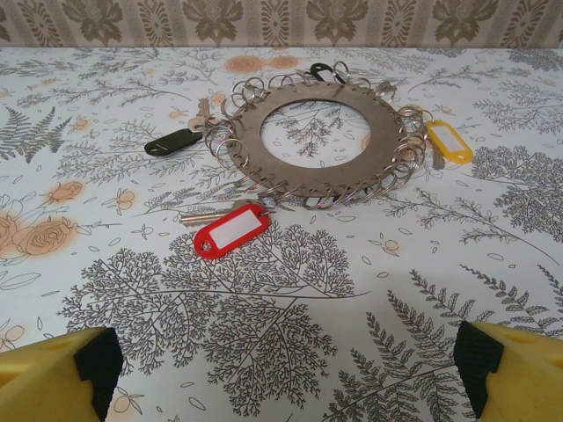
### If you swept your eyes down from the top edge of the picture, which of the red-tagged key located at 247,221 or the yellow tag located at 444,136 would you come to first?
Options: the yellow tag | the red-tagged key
the yellow tag

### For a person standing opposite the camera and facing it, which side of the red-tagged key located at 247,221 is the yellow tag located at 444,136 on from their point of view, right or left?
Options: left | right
left

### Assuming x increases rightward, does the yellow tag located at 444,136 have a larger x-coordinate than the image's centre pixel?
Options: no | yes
yes

